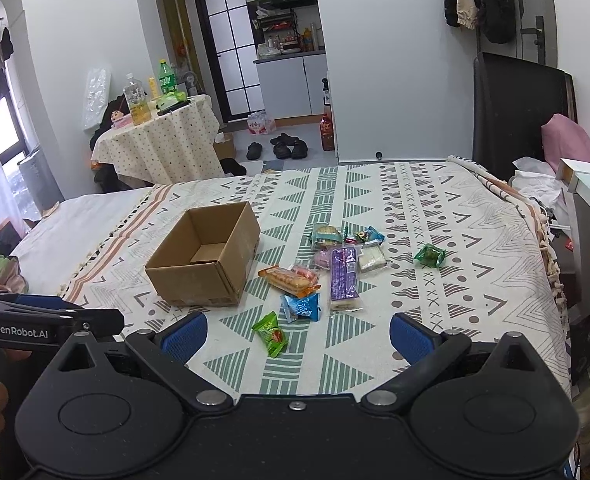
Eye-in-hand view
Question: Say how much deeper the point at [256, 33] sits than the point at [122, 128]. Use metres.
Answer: 1.60 metres farther.

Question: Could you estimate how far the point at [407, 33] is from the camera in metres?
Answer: 1.23 metres from the camera.

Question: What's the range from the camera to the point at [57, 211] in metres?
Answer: Estimated at 1.11 metres.

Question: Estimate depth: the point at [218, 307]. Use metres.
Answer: The point at [218, 307] sits about 0.49 metres away.

